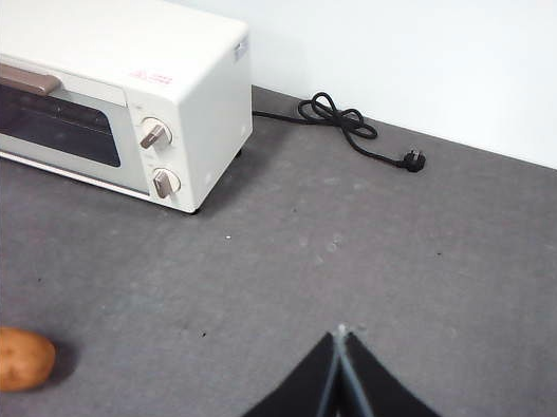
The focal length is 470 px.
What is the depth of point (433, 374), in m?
0.573
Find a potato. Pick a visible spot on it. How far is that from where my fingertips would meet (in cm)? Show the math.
Where the fingertips would meet: at (341, 343), depth ≈ 13.4 cm
Potato: at (21, 358), depth ≈ 46.3 cm
Ahead = object depth - fingertip depth = 46.3 - 13.4 = 32.9 cm
Right of the fingertips ≈ -31.0 cm
Down from the fingertips ≈ 7.8 cm
Total distance = sqrt(ahead^2 + right^2 + down^2) = sqrt(32.9^2 + (-31.0)^2 + 7.8^2) = 45.9 cm
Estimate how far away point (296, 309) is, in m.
0.603
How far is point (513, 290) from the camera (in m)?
0.673
